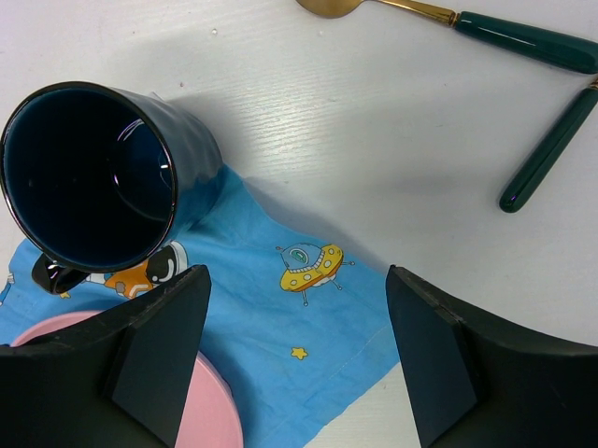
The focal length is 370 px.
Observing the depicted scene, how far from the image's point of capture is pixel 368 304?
25.7 cm

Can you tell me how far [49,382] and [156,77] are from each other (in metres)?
0.225

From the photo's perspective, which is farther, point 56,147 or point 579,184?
point 579,184

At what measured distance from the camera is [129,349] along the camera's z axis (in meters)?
0.082

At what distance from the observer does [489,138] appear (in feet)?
0.741

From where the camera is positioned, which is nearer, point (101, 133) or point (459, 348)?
point (459, 348)

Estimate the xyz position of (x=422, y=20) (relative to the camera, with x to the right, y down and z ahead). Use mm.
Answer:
(75, -120, 216)

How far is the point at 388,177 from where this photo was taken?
0.781 feet

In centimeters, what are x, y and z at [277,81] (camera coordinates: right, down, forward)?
(-1.1, -8.9, 23.2)

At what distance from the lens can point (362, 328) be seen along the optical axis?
10.30 inches

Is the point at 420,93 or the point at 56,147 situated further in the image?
the point at 420,93

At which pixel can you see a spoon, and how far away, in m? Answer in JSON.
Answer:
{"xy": [448, 19], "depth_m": 0.210}

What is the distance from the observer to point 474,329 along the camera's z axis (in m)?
0.080

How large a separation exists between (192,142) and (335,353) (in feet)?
0.584

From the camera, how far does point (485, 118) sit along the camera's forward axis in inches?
8.80

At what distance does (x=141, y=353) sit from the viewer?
0.288ft

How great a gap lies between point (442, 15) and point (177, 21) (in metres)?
0.161

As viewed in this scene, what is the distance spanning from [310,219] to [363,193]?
39 mm
